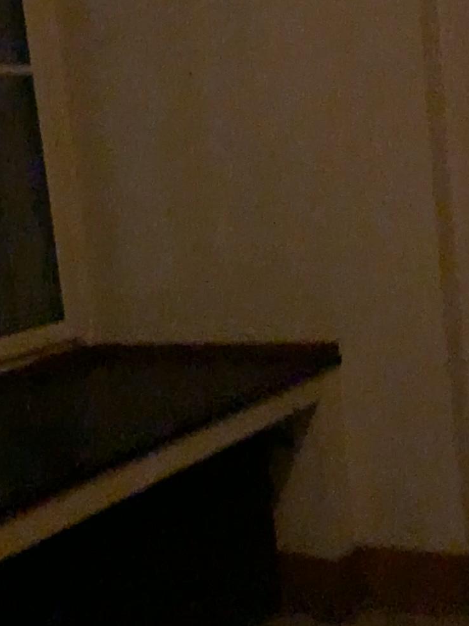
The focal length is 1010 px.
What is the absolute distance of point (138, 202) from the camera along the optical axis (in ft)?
12.6

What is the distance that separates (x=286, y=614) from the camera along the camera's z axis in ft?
11.8

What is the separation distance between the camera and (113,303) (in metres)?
3.97

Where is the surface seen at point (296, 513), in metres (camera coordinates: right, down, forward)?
(0.22, 0.70, 3.60)

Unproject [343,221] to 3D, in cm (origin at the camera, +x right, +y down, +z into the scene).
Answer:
(38, -31, 347)

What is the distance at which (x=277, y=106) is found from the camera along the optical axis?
11.5 feet

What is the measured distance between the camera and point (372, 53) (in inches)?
130

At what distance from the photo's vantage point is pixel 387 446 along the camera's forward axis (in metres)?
3.55

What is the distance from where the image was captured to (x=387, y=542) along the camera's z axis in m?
3.61

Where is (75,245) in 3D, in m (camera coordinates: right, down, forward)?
(-0.61, -0.26, 3.92)

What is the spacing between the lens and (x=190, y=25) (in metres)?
3.60

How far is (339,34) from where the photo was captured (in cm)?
335
